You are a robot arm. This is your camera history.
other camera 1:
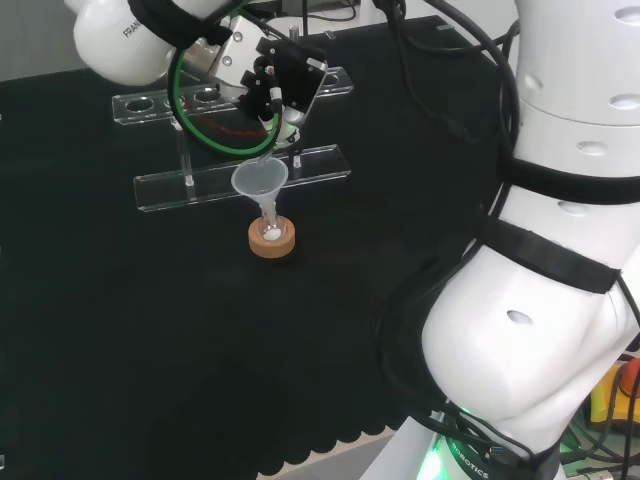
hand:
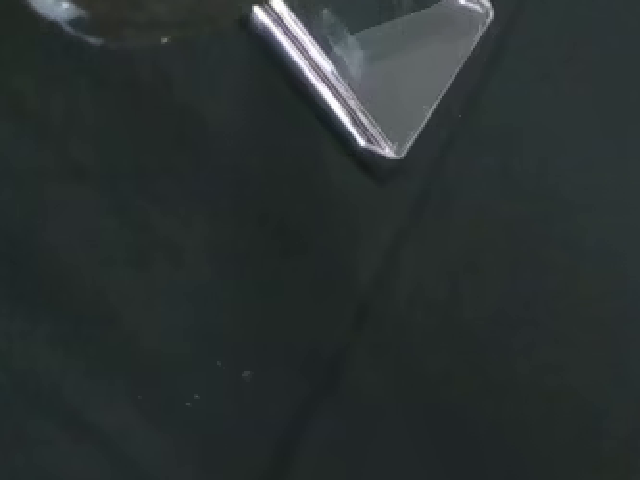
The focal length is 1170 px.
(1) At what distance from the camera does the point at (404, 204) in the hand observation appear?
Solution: ~18 inches.
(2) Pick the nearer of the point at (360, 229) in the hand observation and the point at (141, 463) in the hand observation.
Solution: The point at (141, 463) in the hand observation.
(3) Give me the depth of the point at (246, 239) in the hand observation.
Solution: ~16 inches.
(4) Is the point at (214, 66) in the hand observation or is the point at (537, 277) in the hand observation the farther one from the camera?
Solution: The point at (537, 277) in the hand observation.
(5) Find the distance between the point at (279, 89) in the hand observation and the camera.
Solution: ~17 inches.
